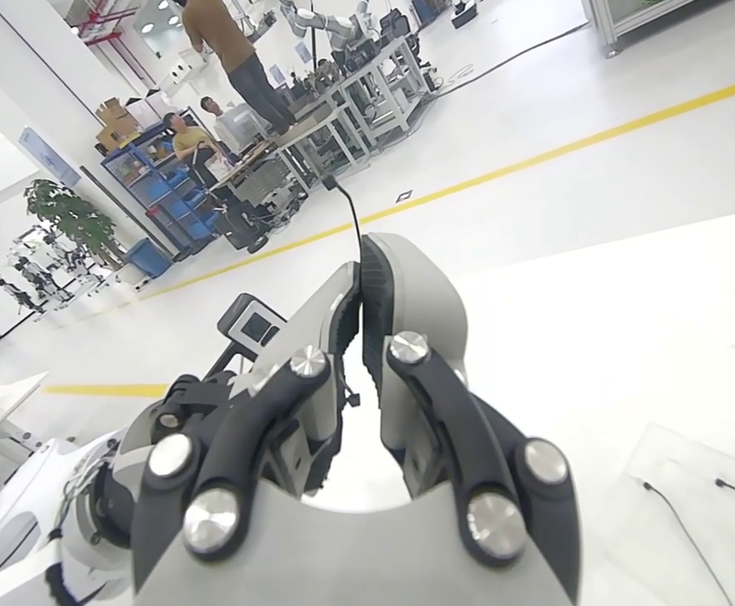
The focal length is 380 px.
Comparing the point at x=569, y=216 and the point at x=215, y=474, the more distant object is the point at x=569, y=216.
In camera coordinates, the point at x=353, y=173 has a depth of 3.70 m.
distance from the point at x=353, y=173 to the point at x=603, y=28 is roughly 2.27 m
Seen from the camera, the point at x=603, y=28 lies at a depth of 2.37 m.
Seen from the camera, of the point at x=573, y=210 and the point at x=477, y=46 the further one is the point at x=477, y=46.
